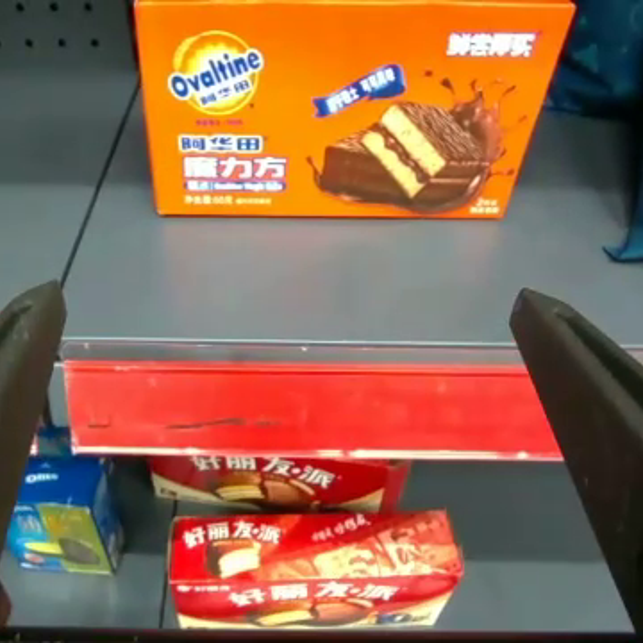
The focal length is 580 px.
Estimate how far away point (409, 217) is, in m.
0.29
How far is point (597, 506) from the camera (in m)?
0.09
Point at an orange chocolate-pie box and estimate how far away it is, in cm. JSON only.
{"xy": [299, 570], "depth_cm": 46.8}
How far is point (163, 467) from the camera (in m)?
0.60
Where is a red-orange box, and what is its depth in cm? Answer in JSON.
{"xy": [243, 481], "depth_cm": 58.1}
